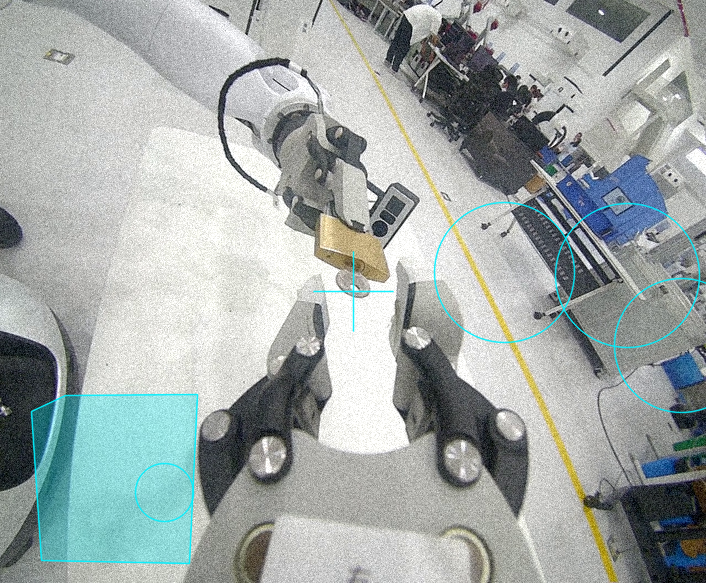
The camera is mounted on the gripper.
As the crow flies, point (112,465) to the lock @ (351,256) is 1ft.
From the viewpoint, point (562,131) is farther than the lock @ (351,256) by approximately 11ft.
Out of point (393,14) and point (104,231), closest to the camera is point (104,231).
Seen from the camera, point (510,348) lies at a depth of 7ft.
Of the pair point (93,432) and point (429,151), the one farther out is point (429,151).
